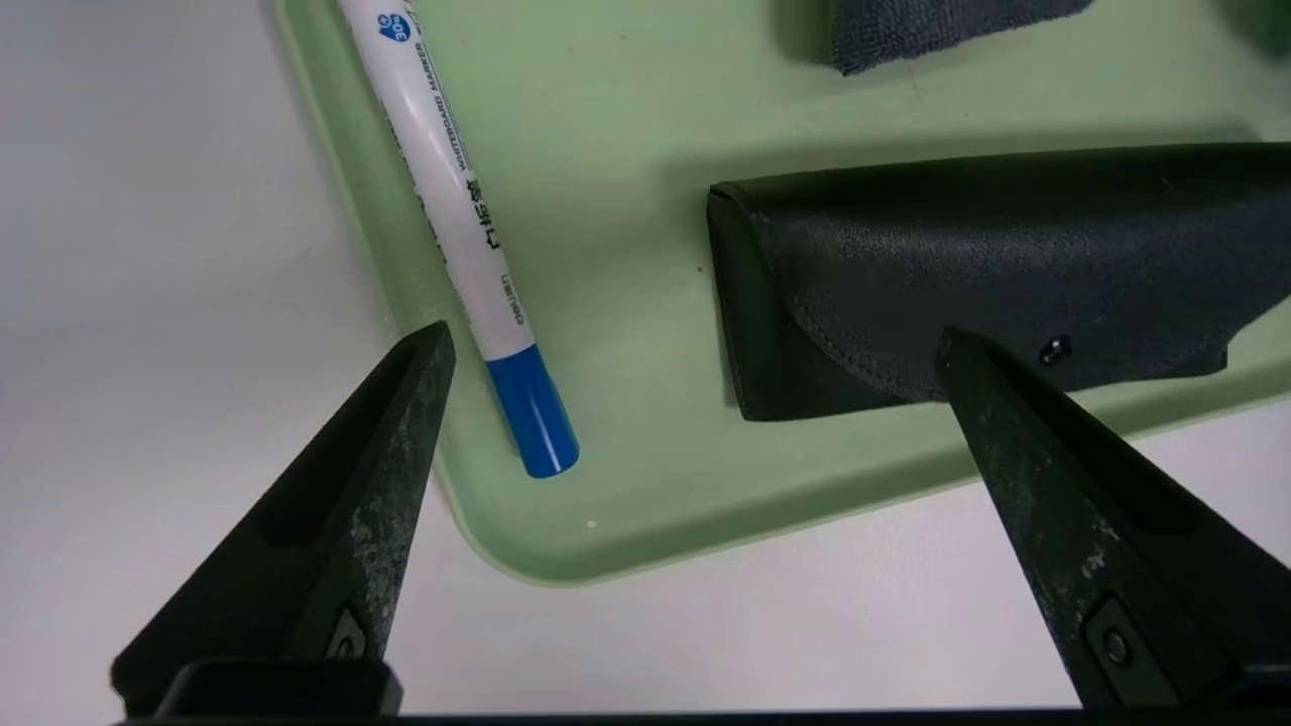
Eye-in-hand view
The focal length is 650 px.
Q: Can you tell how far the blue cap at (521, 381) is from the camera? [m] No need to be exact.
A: 0.18
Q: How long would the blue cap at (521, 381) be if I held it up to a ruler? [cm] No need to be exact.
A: 4
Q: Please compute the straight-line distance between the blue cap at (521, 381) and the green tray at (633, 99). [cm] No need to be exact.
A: 8
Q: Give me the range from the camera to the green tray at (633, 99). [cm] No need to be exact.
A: 18
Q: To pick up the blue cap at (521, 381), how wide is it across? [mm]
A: 16
